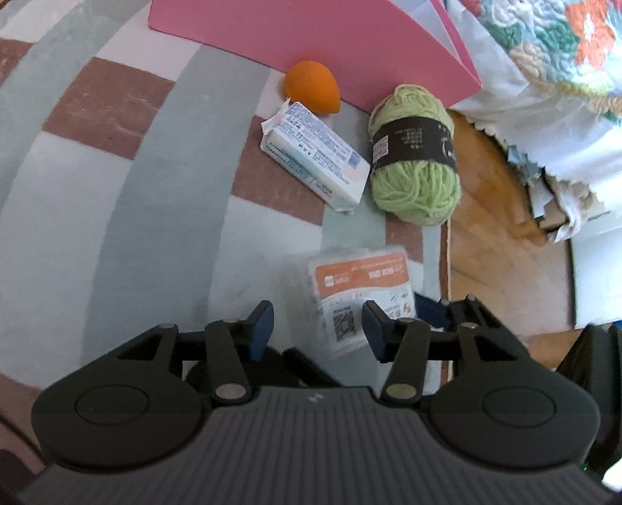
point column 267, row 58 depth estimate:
19.7 centimeters
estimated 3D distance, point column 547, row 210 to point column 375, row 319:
84.3 centimeters
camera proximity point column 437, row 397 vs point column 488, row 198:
point column 437, row 397
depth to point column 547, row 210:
63.4 centimeters
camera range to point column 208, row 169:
15.9 centimeters
